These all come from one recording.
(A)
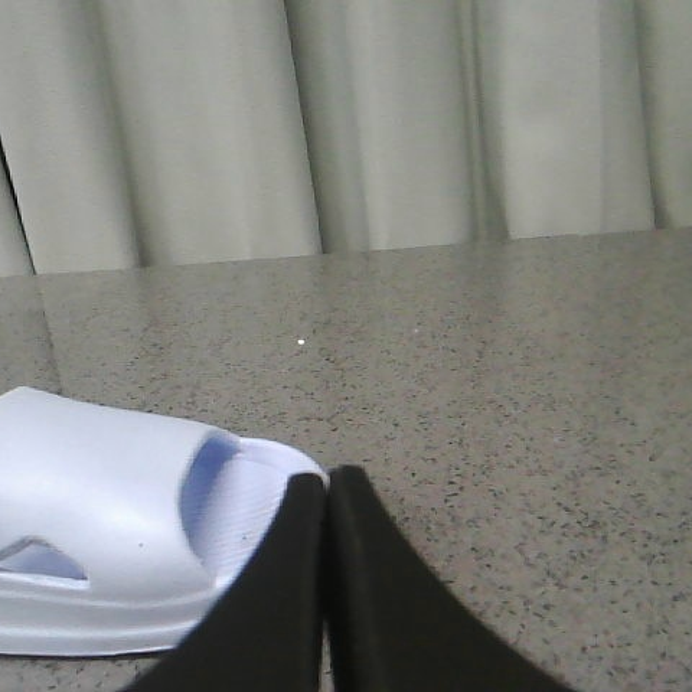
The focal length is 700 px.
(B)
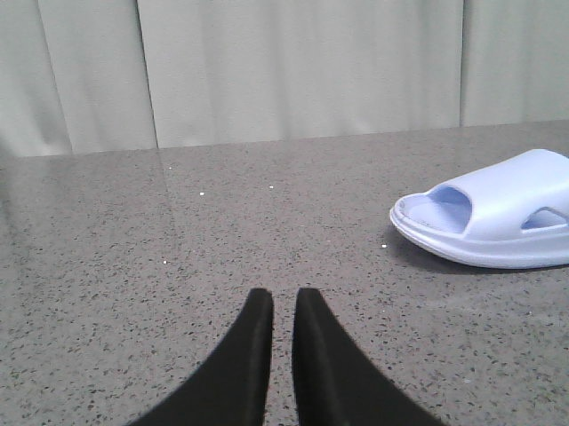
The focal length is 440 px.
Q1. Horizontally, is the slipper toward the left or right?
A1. right

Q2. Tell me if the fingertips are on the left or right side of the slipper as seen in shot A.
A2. right

